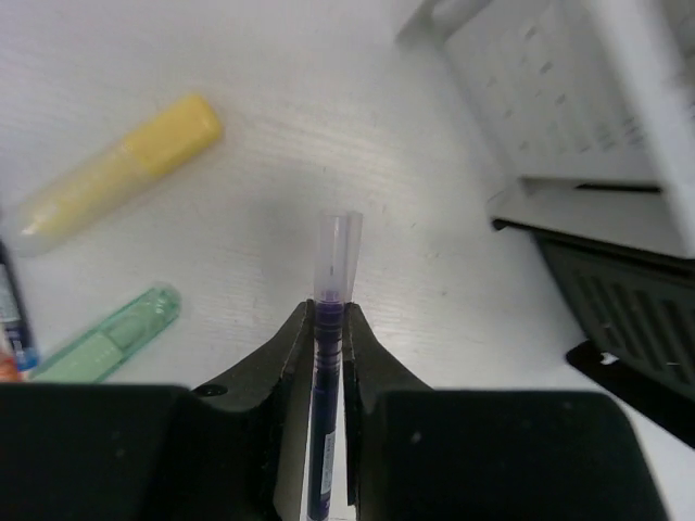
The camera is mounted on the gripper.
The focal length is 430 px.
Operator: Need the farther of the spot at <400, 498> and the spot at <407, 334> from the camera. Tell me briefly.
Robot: The spot at <407, 334> is farther.
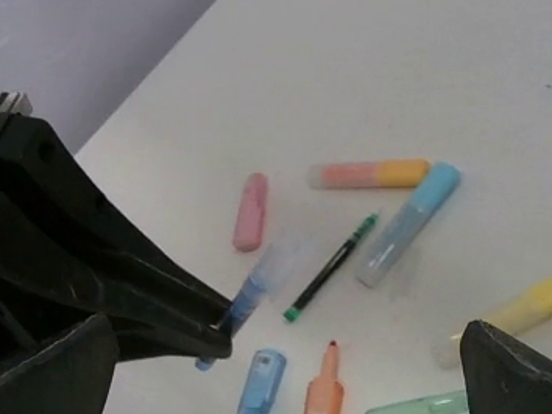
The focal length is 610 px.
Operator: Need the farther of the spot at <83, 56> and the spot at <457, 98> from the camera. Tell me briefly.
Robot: The spot at <83, 56> is farther.
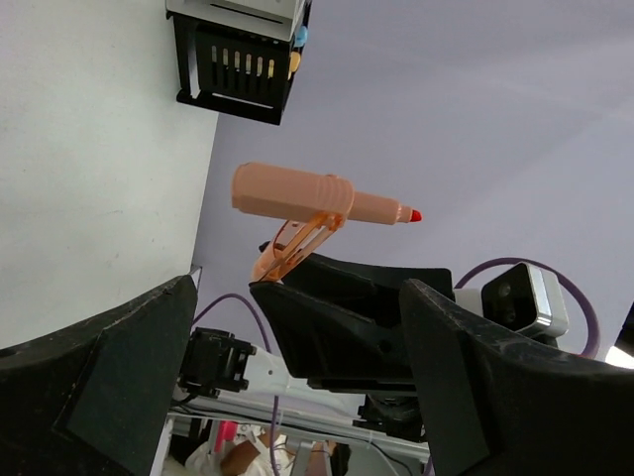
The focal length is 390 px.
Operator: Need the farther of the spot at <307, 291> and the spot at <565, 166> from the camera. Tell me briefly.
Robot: The spot at <565, 166> is farther.
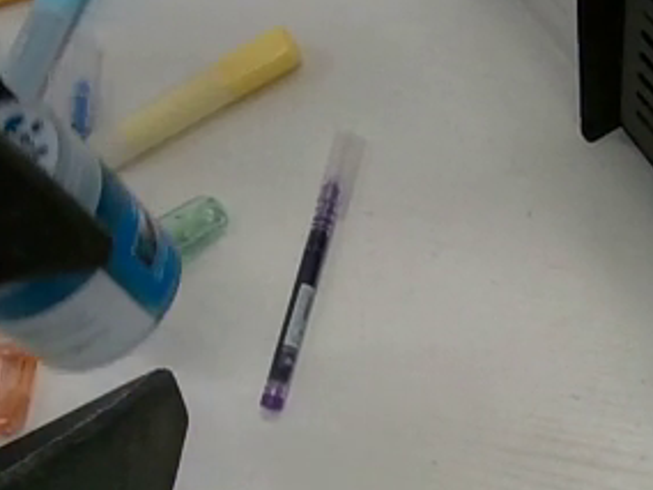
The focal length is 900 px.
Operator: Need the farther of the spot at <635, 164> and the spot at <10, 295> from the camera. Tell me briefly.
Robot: The spot at <635, 164> is farther.
